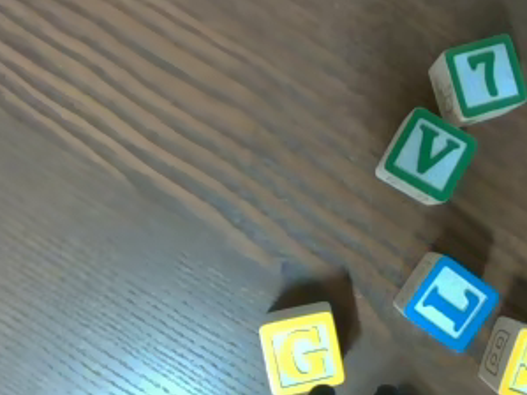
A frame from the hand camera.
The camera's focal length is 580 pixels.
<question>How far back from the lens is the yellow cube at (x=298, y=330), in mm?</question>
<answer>Roughly 230 mm.</answer>
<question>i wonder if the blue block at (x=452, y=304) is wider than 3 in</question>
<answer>No.</answer>
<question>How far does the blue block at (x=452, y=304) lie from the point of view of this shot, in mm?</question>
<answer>Roughly 235 mm.</answer>
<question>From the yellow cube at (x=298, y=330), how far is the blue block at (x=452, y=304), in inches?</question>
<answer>Roughly 2.5 in.</answer>
